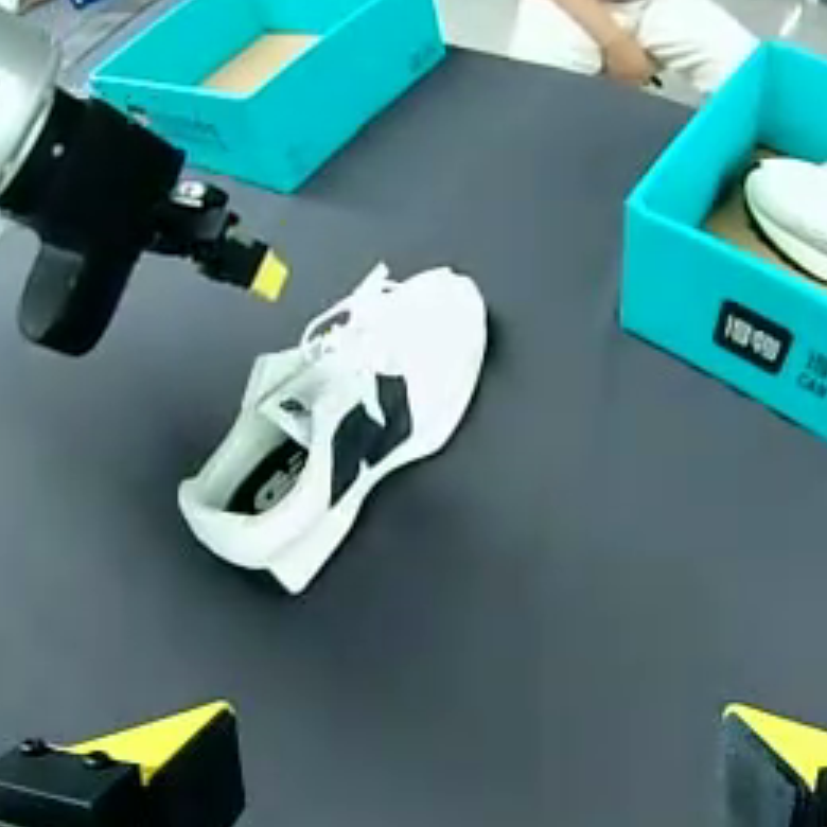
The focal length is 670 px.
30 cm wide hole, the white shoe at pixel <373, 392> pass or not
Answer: Yes.
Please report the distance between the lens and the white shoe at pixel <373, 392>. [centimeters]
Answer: 46.5
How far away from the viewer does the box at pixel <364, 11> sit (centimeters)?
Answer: 59.0
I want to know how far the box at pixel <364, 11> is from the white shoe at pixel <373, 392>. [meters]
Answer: 0.465
